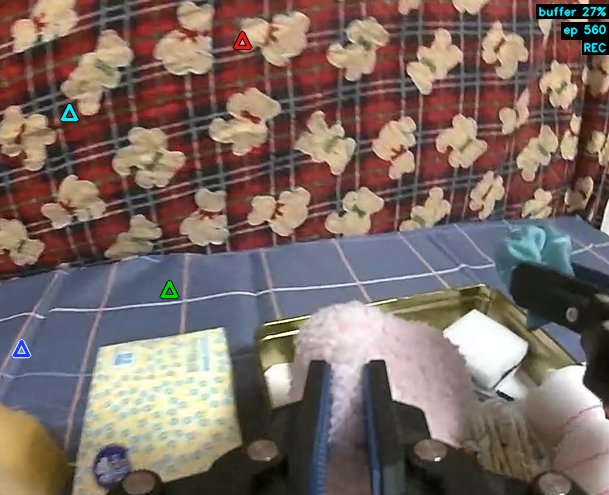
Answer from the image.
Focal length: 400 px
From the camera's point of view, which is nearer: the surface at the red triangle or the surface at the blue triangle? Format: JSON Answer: {"result": "surface at the blue triangle"}
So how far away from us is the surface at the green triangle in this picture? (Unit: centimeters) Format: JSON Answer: {"result_cm": 39.8}
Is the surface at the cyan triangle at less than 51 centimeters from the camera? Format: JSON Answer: {"result": true}
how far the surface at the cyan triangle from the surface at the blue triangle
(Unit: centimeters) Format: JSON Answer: {"result_cm": 23.3}
